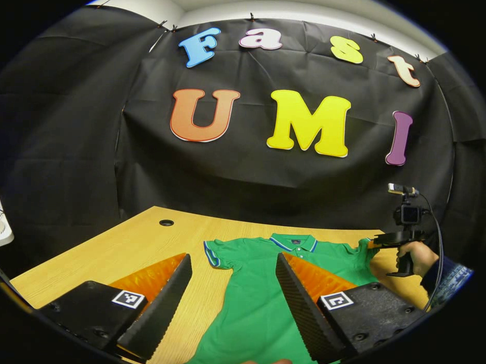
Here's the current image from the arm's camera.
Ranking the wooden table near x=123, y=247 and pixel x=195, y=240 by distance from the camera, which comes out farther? pixel x=195, y=240
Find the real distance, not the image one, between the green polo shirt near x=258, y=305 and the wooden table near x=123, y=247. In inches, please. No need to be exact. 15
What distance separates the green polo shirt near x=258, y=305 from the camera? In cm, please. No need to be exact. 24
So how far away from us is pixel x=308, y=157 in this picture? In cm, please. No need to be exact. 63
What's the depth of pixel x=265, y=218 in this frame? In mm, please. 726
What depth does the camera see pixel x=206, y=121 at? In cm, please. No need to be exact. 67
